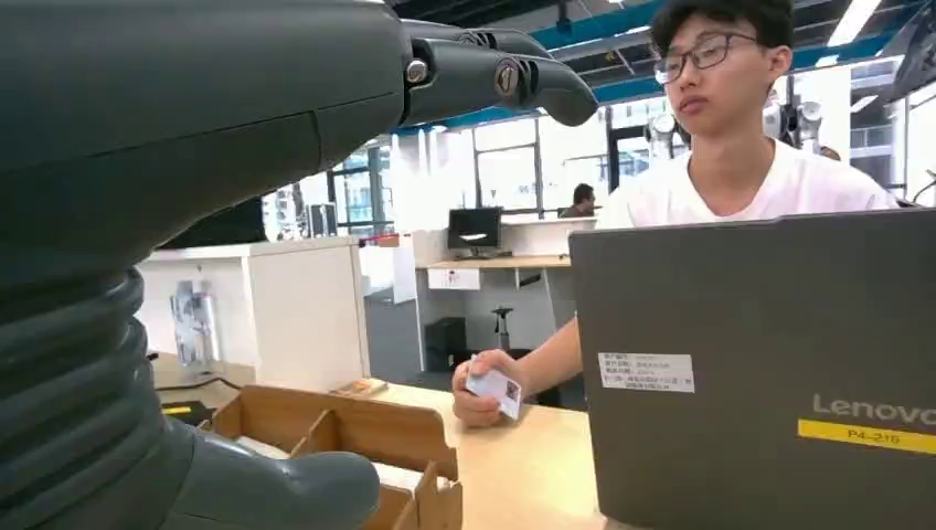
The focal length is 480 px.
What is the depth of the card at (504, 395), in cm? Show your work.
True size ~ 6.8 cm
Edge pixels: (478, 375), (520, 408)
Size in pixels = sqrt((520 - 478)**2 + (408 - 375)**2) = 53 px
Distance = focal length * true size / size in pixels = 480 * 6.8 / 53 = 61.6 cm
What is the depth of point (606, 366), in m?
0.350
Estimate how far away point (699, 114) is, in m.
0.641
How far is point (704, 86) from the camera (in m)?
0.616
